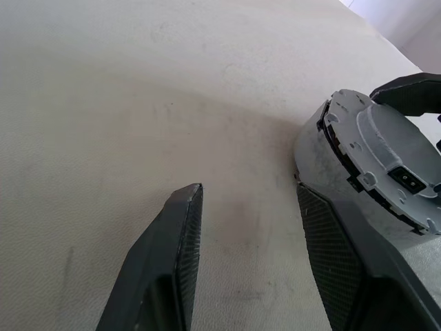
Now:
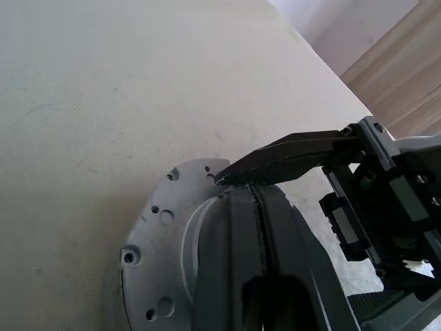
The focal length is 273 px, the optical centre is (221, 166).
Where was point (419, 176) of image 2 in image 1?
out of view
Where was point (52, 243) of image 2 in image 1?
[245, 151]
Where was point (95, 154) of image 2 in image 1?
[256, 106]
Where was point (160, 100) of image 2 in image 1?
[288, 80]
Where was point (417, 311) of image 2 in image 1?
out of view
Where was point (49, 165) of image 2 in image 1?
[232, 107]
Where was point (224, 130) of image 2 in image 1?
hidden
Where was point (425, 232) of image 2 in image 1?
out of view
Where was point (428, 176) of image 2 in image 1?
out of view
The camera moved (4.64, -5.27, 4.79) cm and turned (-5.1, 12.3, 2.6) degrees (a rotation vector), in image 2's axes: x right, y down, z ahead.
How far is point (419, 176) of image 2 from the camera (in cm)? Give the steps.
In image 1: out of view, so can't triangulate
Estimated depth: about 11.8 cm
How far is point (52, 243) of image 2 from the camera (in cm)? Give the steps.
In image 1: (245, 151)
Lens distortion: small
With the camera's turn undone = (245, 151) rotated by (5.1, -12.3, -2.6) degrees = (185, 126)
Parallax in x = 185 - 52 = 133 px
Pixels from centre = 185 - 221 = -36 px
Depth = (focal length * move right - pixels from centre * move ahead) / parallax = (273 * 4.64 - (-36) * 4.79) / 133 = (1266.72 - (-172.44)) / 133 = 1439.16 / 133 = 10.8 cm
